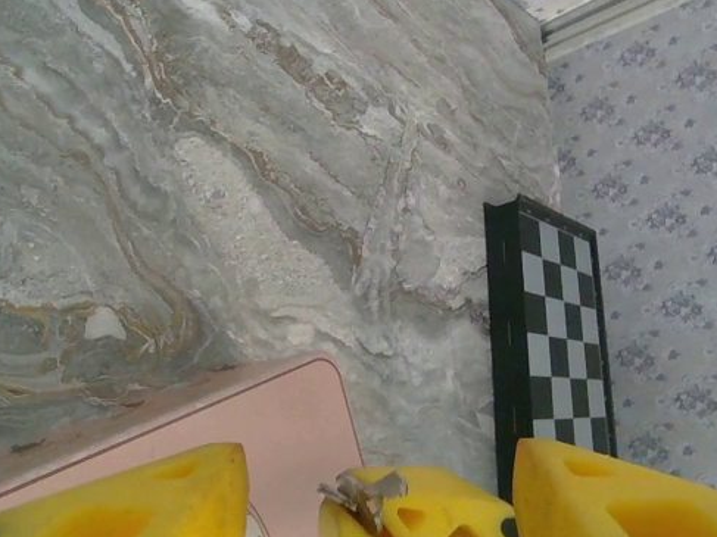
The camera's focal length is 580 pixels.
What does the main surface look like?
Grey marble-patterned, with brownish veins.

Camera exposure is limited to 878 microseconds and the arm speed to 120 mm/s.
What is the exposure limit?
878 microseconds

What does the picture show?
A grey marble-patterned surface with a black and white checkered board, part of a pink flat-topped object, and yellow gripper fingers at the bottom edge, beside floral wallpaper.

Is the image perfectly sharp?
No, it's a bit soft and grainy.

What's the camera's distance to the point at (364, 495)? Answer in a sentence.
I'd estimate 11.8 cm.

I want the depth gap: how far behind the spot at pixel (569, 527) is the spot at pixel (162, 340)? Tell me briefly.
by 26.2 cm

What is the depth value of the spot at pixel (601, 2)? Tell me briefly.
Approximately 75.3 cm.

